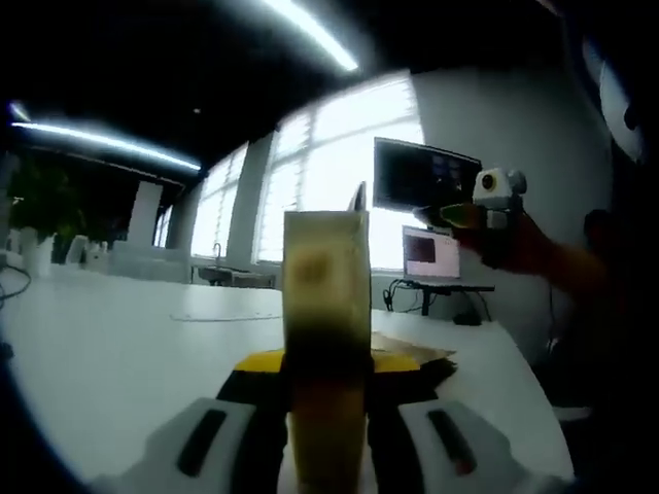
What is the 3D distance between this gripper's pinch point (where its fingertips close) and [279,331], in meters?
0.343

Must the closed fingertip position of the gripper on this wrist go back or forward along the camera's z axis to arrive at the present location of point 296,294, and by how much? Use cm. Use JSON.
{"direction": "back", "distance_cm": 3.9}

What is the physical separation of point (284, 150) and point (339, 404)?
9.984ft

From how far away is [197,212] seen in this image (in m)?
4.348

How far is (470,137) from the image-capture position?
114.0 centimetres

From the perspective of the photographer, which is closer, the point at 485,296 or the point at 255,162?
the point at 485,296

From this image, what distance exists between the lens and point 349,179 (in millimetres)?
1920

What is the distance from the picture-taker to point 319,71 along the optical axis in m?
2.133

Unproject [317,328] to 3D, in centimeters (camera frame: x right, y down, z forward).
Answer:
(-0.6, 3.1, 8.3)

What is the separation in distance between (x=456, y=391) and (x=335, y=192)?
194.9 cm

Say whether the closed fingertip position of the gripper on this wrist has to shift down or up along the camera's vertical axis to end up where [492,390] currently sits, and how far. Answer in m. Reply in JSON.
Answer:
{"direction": "down", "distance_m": 0.120}

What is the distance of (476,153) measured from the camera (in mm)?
1110

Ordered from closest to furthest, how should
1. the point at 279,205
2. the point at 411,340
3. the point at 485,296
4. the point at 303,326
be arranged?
the point at 303,326 < the point at 411,340 < the point at 485,296 < the point at 279,205

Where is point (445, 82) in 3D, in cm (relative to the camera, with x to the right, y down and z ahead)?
(95.8, -142.3, 125.3)

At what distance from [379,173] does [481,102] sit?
113.9 cm

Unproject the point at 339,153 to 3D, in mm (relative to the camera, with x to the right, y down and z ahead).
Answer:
(67, -970, 2050)

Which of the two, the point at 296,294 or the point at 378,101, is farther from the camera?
the point at 378,101

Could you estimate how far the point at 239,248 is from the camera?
2.837 m

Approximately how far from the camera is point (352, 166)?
1.922 metres

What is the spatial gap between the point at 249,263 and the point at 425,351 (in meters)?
2.604

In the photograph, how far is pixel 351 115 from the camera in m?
2.015

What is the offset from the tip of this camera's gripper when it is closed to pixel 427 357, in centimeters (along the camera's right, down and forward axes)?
(13.8, 10.2, 13.8)

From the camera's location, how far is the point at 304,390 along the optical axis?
8.1 centimetres

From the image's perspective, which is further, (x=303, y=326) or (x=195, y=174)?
(x=195, y=174)

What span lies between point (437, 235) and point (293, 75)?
2795mm

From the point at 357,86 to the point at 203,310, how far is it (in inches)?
102.48

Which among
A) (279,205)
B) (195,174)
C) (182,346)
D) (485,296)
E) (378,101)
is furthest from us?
(195,174)
